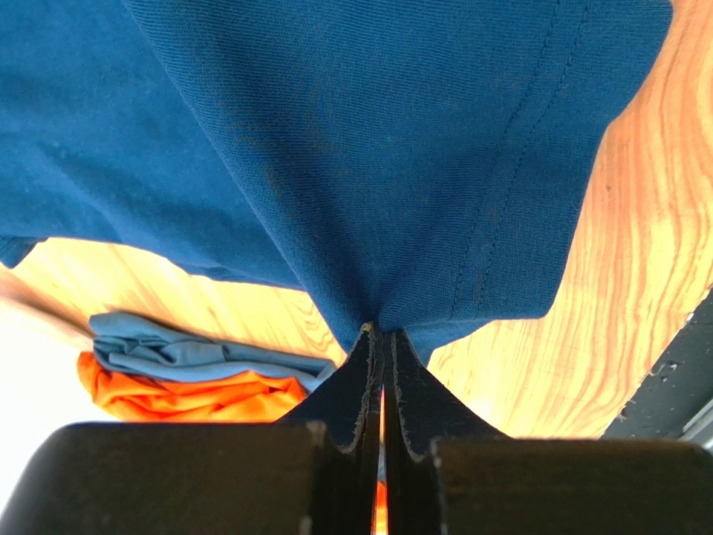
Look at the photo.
Question: The surface at (480, 146) closer than 61 mm to the lens? (Y/N)
Answer: N

Question: Could you figure out which of the surface at (27, 142) and the surface at (444, 417) is farther away? Use a full sentence.
Answer: Between the surface at (27, 142) and the surface at (444, 417), the greater distance from the camera belongs to the surface at (27, 142).

Question: Compute the depth of the surface at (709, 400) in camera coordinates. Give it in mm. Use a full sentence.
Answer: The surface at (709, 400) sits 207 mm from the camera.

